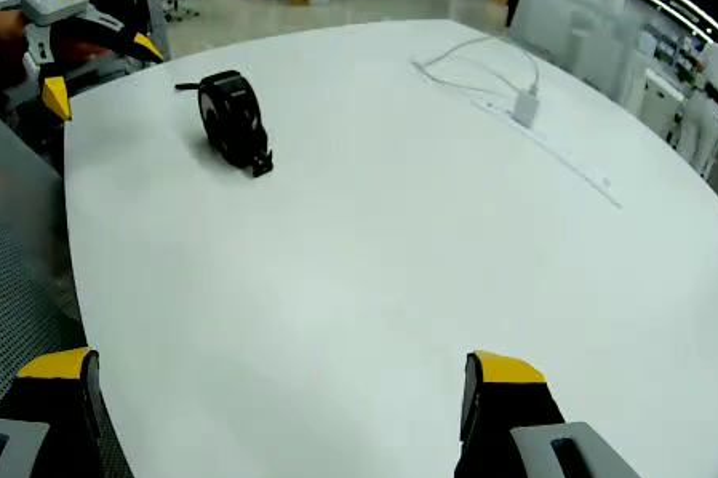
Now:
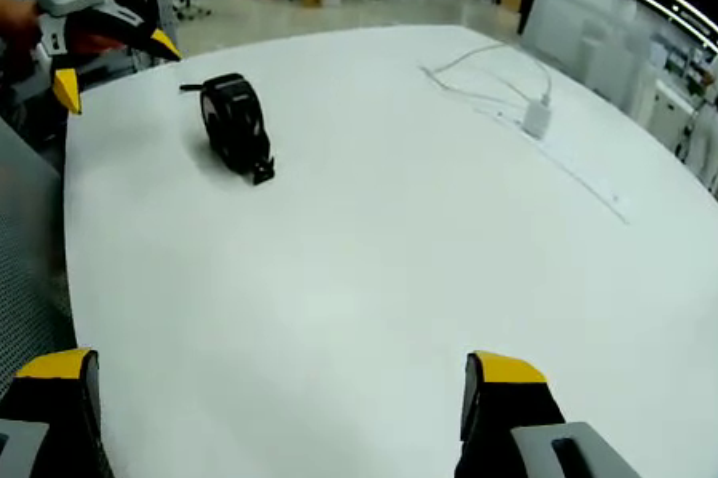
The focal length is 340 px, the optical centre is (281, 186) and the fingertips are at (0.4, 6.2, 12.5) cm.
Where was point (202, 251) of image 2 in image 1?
[205, 244]
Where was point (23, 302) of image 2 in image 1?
[27, 301]
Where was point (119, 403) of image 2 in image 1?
[119, 402]
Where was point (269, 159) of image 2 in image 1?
[268, 153]
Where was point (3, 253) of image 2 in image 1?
[7, 253]
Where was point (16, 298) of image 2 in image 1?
[21, 297]
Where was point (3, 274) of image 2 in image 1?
[7, 273]
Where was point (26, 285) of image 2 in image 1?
[30, 284]
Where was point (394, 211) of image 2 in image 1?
[391, 201]
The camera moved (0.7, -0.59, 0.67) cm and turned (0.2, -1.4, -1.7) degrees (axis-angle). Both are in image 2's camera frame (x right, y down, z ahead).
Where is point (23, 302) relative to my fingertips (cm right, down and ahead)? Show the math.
In image 1: (27, 301)
Lens distortion: too large to triangulate
Estimated depth ≈ 20.2 cm
Right of the camera ≈ -20.7 cm
Down from the camera ≈ 9.3 cm
From the fingertips = (right, down, depth) − fingertips = (-20.7, 9.3, 20.2) − (0.4, 6.2, 12.5) = (-21.1, 3.1, 7.7) cm
Is that point where the fingertips would close? no
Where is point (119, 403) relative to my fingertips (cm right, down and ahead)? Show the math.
In image 1: (119, 402)
Lens distortion: too large to triangulate
Estimated depth ≈ 16.5 cm
Right of the camera ≈ -10.3 cm
Down from the camera ≈ 13.7 cm
From the fingertips = (right, down, depth) − fingertips = (-10.3, 13.7, 16.5) − (0.4, 6.2, 12.5) = (-10.7, 7.5, 4.0) cm
Is that point where the fingertips would close? no
